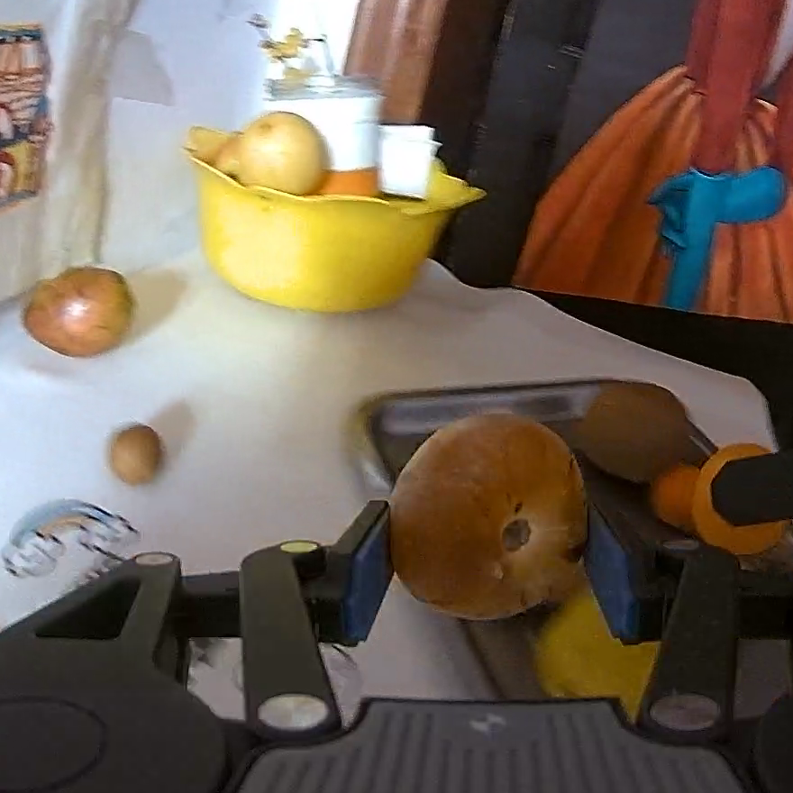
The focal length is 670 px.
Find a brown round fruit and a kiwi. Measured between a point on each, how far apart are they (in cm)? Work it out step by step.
Brown round fruit: pixel (490, 514), depth ≈ 13.4 cm
Kiwi: pixel (635, 432), depth ≈ 33.8 cm
Difference across the image ≈ 7.6 cm
Depth difference = 33.8 - 13.4 = 20.4 cm
Straight-line distance = √(difference across the image² + depth difference²) = √(7.6² + 20.4²) = 21.8 cm
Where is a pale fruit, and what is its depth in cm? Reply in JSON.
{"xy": [280, 152], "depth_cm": 35.7}
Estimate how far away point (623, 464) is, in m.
0.339
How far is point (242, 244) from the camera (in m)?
0.404
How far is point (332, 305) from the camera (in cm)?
44.0
